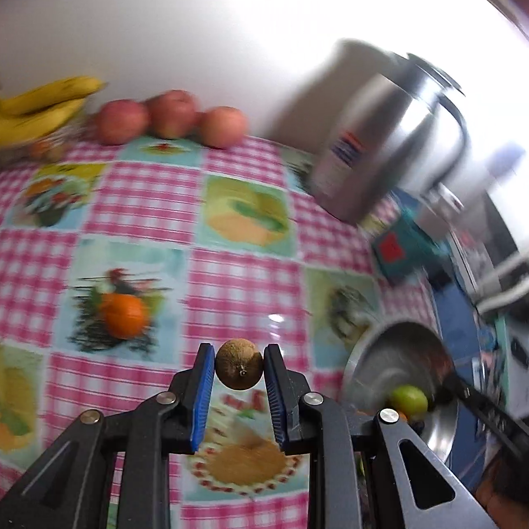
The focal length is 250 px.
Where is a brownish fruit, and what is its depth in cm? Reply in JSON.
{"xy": [239, 363], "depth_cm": 11.2}
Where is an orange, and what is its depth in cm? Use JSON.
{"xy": [125, 314], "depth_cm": 18.0}
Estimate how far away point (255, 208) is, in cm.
30.1
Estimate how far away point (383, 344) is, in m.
0.257
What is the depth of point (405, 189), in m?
0.472
